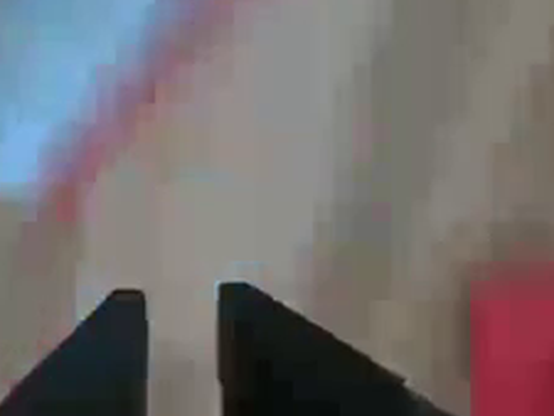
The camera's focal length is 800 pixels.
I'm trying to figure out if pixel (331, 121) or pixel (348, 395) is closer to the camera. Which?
Pixel (348, 395)
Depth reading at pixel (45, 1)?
5.2 inches
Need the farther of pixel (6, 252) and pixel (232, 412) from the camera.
Pixel (6, 252)
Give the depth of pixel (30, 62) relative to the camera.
5.4 inches
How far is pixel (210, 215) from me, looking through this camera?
6.4 inches
